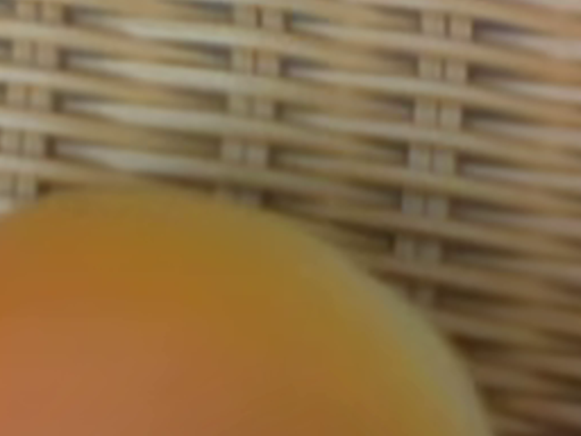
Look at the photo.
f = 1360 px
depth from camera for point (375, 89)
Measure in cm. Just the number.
17.3
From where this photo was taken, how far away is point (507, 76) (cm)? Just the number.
17.5
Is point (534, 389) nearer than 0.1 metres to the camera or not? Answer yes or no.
No.
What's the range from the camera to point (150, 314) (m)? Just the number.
0.114
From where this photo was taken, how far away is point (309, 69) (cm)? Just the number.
17.3
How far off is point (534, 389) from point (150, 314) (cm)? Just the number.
7.4
